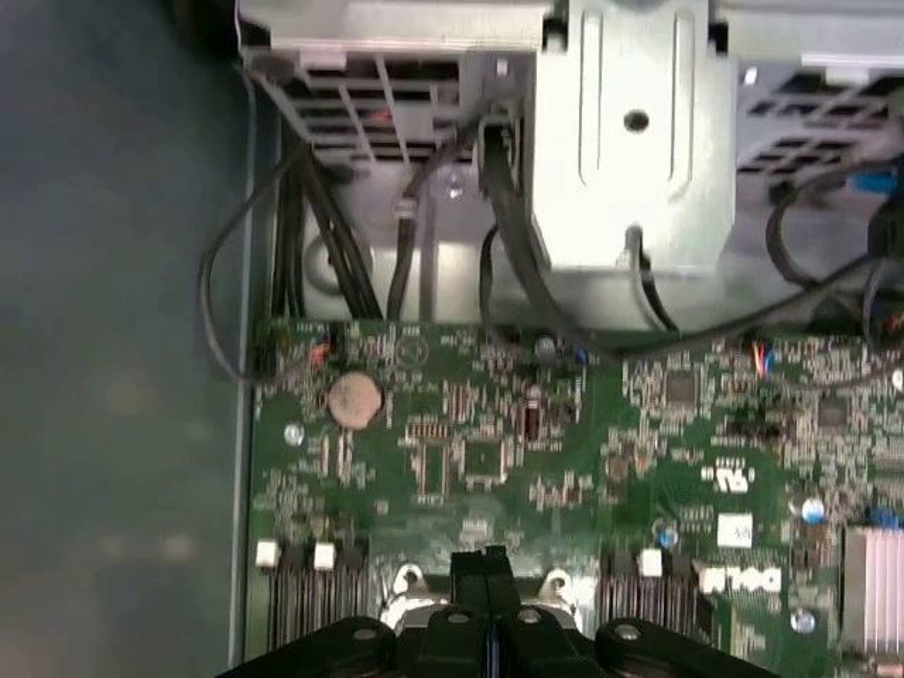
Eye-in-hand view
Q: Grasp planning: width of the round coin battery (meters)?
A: 0.020 metres
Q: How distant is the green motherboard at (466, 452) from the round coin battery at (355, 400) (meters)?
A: 0.046 metres
